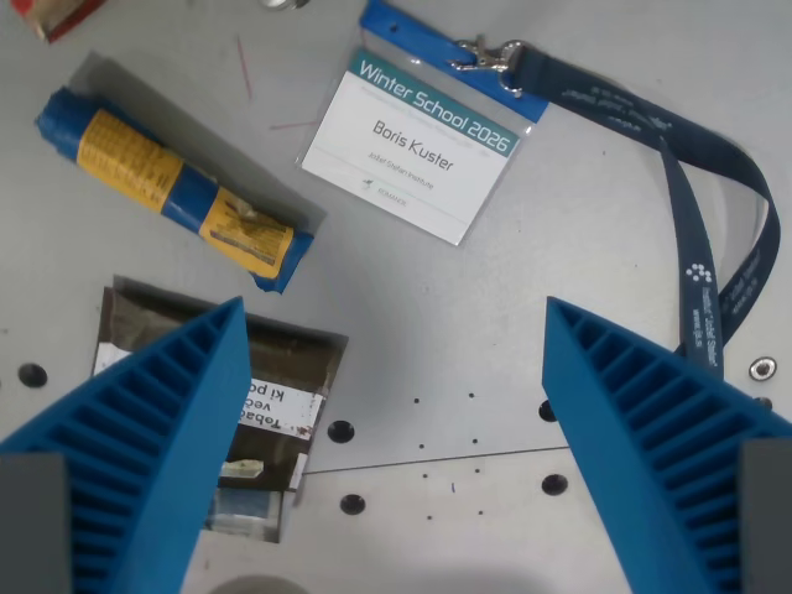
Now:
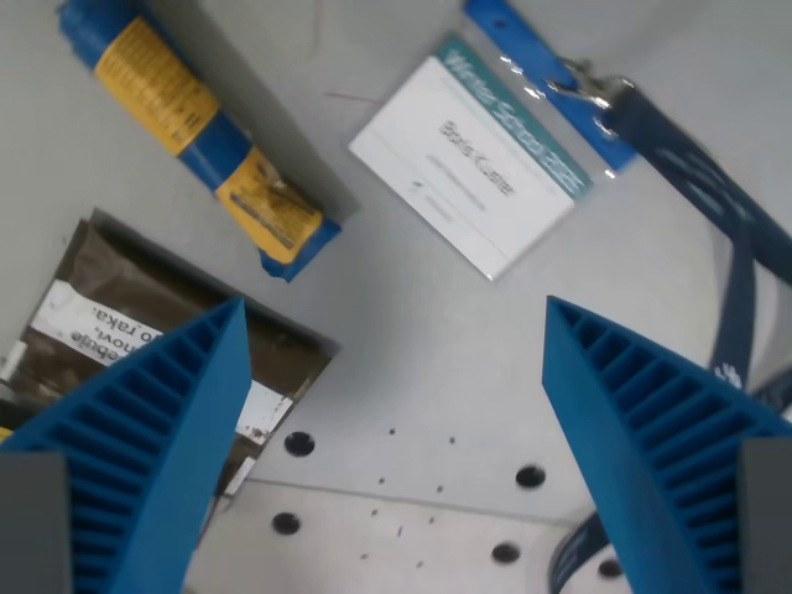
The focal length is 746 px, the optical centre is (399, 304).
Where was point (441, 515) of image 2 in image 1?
[484, 464]
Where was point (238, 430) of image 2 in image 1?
[283, 431]
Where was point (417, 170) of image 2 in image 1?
[364, 169]
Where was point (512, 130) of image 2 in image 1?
[434, 113]
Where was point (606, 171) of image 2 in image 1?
[526, 124]
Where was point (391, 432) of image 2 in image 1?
[416, 401]
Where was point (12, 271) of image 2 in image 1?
[65, 345]
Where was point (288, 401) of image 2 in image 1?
[319, 397]
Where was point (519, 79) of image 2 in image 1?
[425, 69]
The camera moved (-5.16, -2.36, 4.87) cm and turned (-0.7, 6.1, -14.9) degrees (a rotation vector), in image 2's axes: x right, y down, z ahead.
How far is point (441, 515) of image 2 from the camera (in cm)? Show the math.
Match in image 1: (484, 464)
Lens distortion: small
Without the rotation = (484, 464) rotated by (0.7, -6.1, 14.9) degrees = (363, 460)
Parallax in x = 363 − 441 = -78 px
Pixels from centre = 363 − 399 = -36 px
Depth = (focal length × move right − pixels from centre × move ahead) / parallax = (746 × (-5.16) − (-36) × 4.87) / (-78) = (-3849.36 − (-175.32)) / (-78) = -3674.04 / (-78) = 47.1 cm
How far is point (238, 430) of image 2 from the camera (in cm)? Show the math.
Match in image 1: (283, 431)
Lens distortion: small
Without the rotation = (283, 431) rotated by (0.7, -6.1, 14.9) degrees = (173, 379)
Parallax in x = 173 − 238 = -65 px
Pixels from centre = 173 − 399 = -226 px
Depth = (focal length × move right − pixels from centre × move ahead) / parallax = (746 × (-5.16) − (-226) × 4.87) / (-65) = (-3849.36 − (-1100.62)) / (-65) = -2748.74 / (-65) = 42.3 cm
